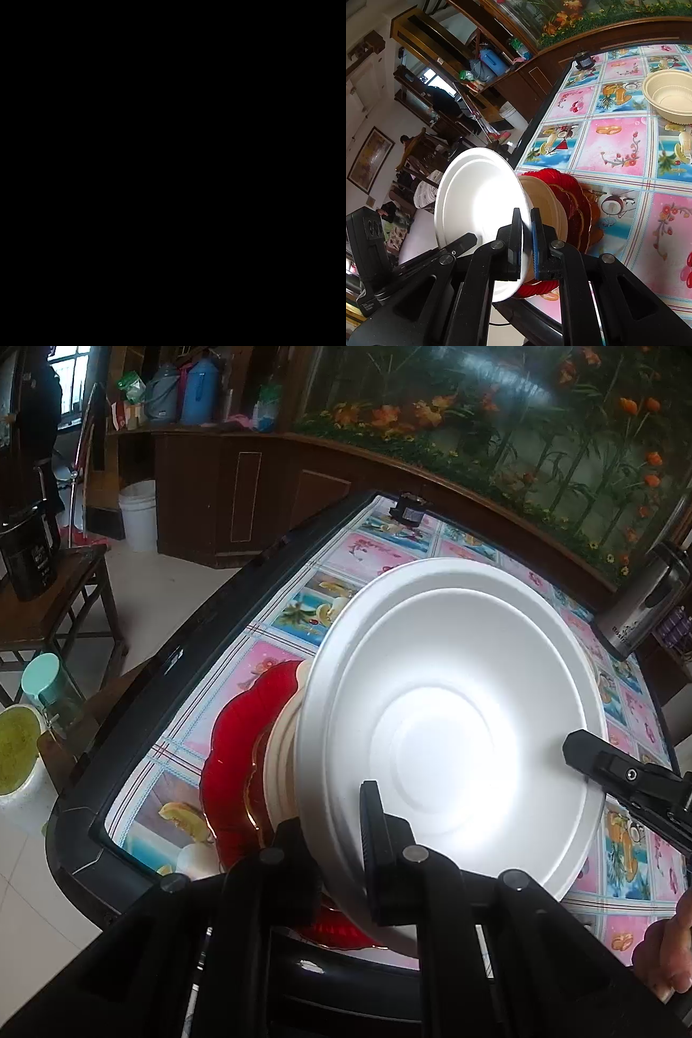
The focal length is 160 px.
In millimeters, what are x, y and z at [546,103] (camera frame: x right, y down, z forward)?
(87, -222, 481)

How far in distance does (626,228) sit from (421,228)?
11.243ft

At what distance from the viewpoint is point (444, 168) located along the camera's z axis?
1181 millimetres

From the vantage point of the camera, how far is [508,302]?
0.207 metres

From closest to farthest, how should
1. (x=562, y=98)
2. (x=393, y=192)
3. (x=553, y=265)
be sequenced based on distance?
1. (x=553, y=265)
2. (x=562, y=98)
3. (x=393, y=192)

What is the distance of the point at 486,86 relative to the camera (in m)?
1.628

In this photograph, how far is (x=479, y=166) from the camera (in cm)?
17.7

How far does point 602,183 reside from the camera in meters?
0.227

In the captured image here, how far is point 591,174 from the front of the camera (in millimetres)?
250

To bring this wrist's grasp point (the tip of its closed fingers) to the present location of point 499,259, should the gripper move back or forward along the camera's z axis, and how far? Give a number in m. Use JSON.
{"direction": "back", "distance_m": 0.055}

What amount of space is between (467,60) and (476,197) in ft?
7.245

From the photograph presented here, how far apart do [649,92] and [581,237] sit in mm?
274

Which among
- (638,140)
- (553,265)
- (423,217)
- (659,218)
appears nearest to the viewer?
(553,265)

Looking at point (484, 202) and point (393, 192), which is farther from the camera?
point (393, 192)

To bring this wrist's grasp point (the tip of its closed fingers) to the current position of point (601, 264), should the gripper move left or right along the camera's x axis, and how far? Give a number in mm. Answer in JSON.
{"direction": "right", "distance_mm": 32}

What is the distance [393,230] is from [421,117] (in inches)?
126.44

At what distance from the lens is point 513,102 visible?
5.564 ft

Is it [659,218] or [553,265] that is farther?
[659,218]

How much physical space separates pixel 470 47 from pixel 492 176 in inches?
90.79

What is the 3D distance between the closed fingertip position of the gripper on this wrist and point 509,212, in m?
0.044

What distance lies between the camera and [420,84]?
8.979 ft

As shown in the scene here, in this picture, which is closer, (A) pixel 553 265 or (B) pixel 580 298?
(B) pixel 580 298

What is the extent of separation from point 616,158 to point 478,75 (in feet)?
5.891

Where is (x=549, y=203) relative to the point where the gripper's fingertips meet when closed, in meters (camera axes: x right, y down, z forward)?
(0.026, -0.006, 0.039)

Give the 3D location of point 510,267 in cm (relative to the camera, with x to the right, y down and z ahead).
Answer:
(-0.4, 4.5, 6.9)

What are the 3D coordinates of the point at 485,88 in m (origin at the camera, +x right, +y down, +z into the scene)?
(-0.393, -0.967, 1.666)

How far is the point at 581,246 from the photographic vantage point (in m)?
0.171
